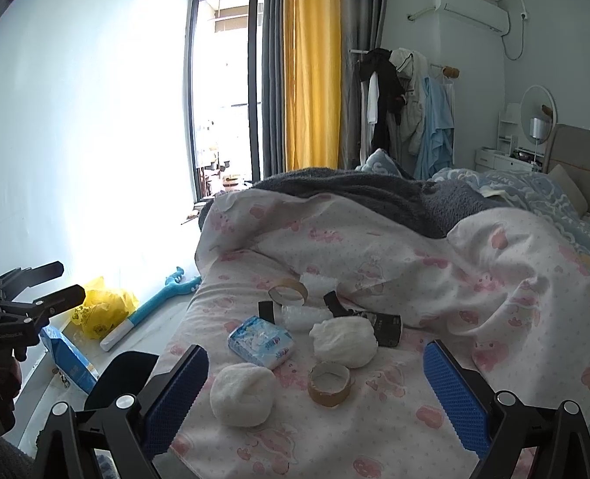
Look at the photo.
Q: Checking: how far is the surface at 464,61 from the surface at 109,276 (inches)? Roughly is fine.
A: 125 in
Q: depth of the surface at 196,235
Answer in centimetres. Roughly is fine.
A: 193 cm
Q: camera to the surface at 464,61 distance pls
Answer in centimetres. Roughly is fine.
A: 168 cm
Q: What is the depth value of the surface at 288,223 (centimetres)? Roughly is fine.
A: 53 cm
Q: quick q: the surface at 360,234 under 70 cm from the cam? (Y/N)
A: Y
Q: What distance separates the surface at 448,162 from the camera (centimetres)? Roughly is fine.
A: 186 cm
